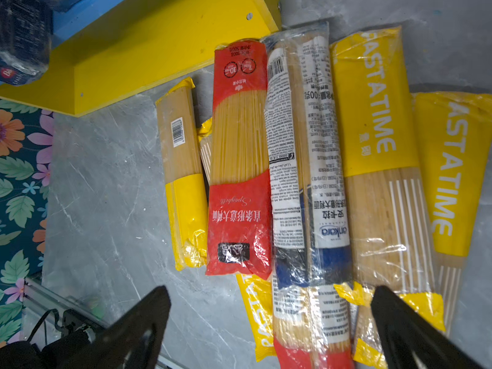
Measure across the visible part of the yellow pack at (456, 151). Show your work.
Real size ≈ 13.9 cm
Edges: (456, 92), (456, 255)
Apparent size = 255 - 92 = 163 px
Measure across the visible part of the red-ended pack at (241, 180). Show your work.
Real size ≈ 27.8 cm
Edges: (238, 272), (247, 40)
Apparent size = sqrt((247 - 238)^2 + (272 - 40)^2) = 232 px
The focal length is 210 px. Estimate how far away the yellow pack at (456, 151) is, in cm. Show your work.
Depth = focal length * real size / apparent size = 210 * 13.9 / 163 = 17.9 cm
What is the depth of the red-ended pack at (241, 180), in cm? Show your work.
Depth = focal length * real size / apparent size = 210 * 27.8 / 232 = 25.2 cm
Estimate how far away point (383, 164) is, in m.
0.193
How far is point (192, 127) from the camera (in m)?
0.312
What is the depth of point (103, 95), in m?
0.430
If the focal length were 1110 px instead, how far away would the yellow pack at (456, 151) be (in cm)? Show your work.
Depth = focal length * real size / apparent size = 1110 * 13.9 / 163 = 94.7 cm
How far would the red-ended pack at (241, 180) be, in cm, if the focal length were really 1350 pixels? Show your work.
Depth = focal length * real size / apparent size = 1350 * 27.8 / 232 = 161.8 cm
